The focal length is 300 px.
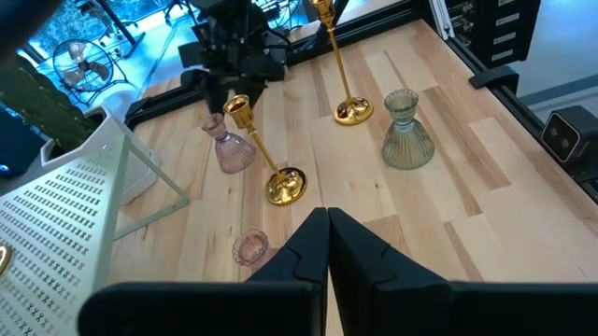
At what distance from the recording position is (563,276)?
0.926 feet

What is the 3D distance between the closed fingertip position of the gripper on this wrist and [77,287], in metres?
0.27

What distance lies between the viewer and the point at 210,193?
20.79 inches

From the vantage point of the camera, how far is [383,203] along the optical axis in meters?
0.40

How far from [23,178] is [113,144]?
3.56 metres

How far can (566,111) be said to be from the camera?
325mm

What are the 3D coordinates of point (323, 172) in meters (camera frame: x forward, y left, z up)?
(0.472, -0.035, -0.001)

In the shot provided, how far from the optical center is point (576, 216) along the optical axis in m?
0.31

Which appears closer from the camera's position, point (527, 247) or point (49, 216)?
point (527, 247)

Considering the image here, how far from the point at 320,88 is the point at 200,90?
24.2 cm

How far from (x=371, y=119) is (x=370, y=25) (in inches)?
12.22

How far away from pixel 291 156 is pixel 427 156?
21.7 cm

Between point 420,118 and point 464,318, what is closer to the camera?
point 464,318

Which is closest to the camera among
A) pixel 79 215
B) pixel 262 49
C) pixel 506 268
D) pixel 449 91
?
pixel 506 268

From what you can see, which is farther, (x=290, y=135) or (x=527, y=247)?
(x=290, y=135)

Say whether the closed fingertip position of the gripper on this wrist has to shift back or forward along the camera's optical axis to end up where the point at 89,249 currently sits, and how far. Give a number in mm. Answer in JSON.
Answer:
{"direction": "forward", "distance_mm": 182}

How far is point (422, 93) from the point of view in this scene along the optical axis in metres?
0.51

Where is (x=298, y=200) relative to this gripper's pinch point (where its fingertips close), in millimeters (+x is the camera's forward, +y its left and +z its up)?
(343, 14, -24)

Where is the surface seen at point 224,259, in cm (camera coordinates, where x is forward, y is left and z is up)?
(42.7, 10.8, -12.5)

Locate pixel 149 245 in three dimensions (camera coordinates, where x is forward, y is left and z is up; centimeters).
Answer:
(49.5, 25.0, -12.2)

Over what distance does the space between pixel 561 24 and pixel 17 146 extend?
4.65 metres

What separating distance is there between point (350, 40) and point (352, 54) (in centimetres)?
5.1

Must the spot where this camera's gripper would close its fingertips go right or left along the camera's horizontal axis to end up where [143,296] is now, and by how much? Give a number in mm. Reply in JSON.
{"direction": "left", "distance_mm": 28}

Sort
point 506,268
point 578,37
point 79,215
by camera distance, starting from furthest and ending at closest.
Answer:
point 578,37 → point 79,215 → point 506,268

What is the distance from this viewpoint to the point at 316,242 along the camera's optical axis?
0.08 metres

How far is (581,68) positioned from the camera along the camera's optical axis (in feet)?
5.17

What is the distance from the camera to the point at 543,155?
366 millimetres
